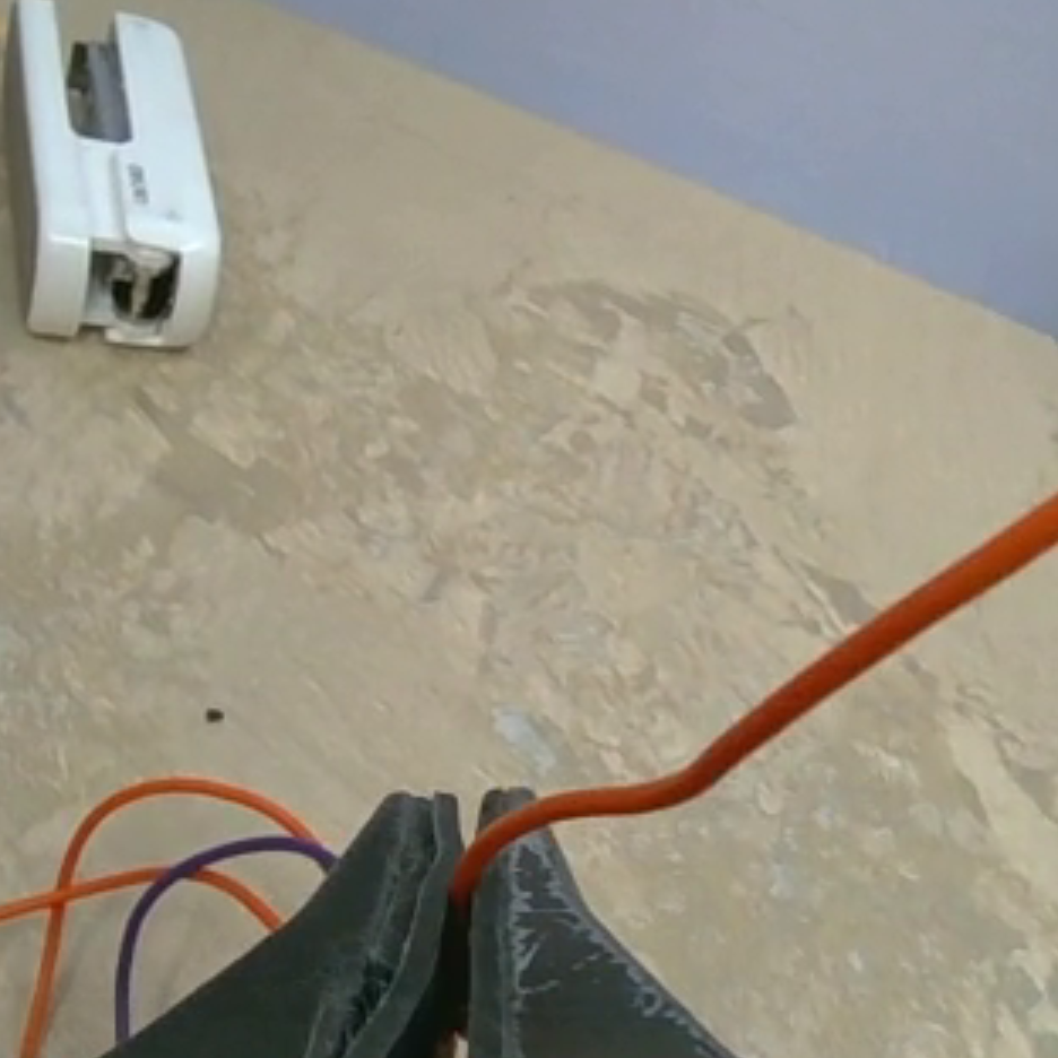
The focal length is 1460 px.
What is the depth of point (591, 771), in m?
0.267
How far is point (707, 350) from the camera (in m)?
0.385
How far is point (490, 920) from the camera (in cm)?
10.4
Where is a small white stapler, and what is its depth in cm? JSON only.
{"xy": [116, 228], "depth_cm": 28.9}
